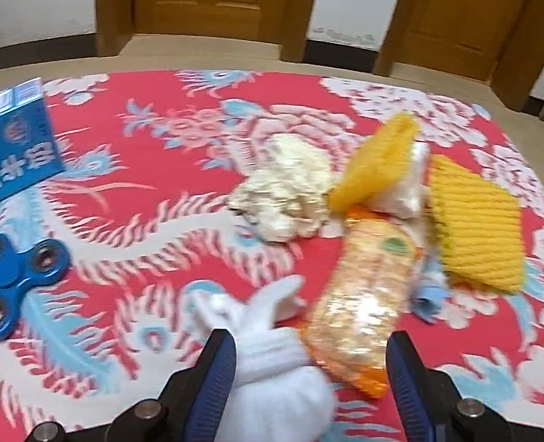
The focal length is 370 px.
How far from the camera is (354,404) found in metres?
0.156

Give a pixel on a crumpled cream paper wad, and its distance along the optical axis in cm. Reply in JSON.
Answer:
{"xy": [285, 193], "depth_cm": 20.3}

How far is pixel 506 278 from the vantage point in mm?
197

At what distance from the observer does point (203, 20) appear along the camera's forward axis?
64.82 inches

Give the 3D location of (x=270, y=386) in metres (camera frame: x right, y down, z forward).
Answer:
(-0.002, 0.060, 0.126)

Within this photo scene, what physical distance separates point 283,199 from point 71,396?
6.03 inches

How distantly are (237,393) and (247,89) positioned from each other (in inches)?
11.01

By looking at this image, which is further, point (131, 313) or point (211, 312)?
point (131, 313)

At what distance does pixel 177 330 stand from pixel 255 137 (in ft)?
0.537

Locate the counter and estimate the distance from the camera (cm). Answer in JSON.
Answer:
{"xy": [129, 387], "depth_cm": 15.2}

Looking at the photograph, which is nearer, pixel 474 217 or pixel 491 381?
pixel 491 381

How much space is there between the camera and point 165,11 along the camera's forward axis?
160.6cm

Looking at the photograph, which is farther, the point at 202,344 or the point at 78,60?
the point at 78,60

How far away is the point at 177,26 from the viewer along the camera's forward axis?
1.674 meters

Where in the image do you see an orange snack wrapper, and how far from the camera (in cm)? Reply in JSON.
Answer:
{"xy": [362, 303], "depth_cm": 17.2}

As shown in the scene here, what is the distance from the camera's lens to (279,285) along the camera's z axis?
15.3 centimetres

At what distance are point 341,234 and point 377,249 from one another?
3.6cm

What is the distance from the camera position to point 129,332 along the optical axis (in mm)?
170

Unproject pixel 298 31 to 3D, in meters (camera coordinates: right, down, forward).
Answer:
(0.100, -0.855, 1.502)

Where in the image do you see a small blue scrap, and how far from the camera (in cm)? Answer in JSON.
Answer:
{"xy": [431, 294], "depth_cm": 18.1}

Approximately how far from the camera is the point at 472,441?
59mm
